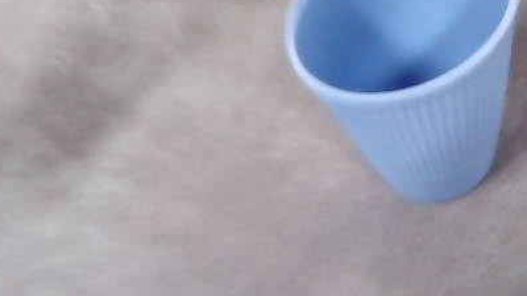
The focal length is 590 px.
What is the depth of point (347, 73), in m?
0.256
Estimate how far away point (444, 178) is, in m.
0.264
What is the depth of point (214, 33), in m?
0.408
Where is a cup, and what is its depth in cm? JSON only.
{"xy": [401, 19], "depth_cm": 25.7}
